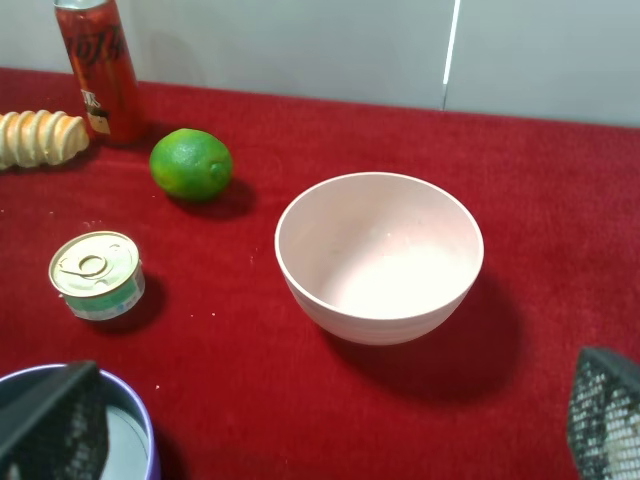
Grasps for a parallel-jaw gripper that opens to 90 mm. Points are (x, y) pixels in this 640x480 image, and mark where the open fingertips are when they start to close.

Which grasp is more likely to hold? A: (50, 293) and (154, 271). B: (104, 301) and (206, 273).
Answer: A

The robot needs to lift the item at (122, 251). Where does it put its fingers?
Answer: [[46, 306], [156, 265]]

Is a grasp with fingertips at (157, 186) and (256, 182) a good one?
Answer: No

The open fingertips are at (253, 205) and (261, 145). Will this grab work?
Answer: No

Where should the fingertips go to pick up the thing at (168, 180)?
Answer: [[143, 165], [240, 170]]

